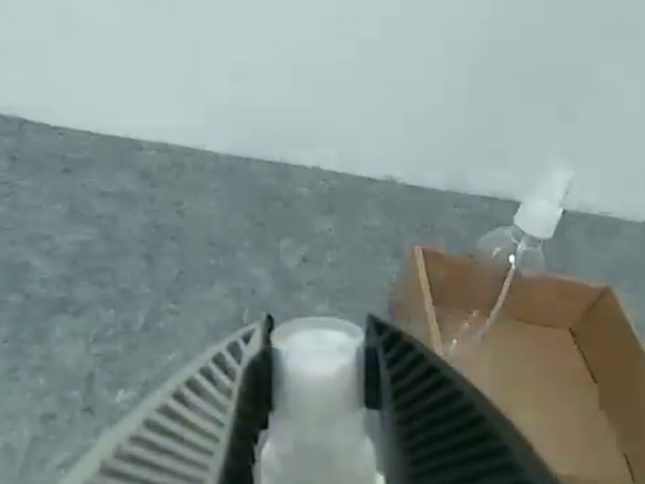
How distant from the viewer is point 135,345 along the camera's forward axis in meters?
0.408

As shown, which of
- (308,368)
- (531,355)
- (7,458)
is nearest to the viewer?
(308,368)

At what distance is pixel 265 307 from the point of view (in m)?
0.458

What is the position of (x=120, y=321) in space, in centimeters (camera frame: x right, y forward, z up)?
(-13.5, 42.1, -5.3)

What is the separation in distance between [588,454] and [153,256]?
0.342m

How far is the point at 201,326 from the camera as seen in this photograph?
43.2cm

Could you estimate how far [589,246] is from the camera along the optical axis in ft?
1.947

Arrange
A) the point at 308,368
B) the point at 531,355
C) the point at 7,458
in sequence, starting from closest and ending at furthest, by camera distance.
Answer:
the point at 308,368 → the point at 7,458 → the point at 531,355

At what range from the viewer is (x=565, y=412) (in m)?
0.439

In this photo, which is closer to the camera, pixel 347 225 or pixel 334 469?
pixel 334 469

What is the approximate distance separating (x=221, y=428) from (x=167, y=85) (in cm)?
53.7

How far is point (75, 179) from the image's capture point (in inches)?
20.49

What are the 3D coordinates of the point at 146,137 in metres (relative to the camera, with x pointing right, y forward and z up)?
(-0.172, 0.616, 0.103)

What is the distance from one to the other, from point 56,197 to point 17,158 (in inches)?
2.31

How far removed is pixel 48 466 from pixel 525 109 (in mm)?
500

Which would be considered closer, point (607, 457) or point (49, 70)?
point (607, 457)

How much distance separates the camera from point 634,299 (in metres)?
0.545

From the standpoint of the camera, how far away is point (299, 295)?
1.571ft

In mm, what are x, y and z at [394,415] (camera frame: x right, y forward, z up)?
(12, 99, -28)

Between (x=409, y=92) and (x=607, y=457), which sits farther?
(x=409, y=92)

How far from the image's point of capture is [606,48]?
0.559 metres

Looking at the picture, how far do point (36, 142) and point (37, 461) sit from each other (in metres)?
0.304

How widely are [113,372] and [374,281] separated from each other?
8.58 inches
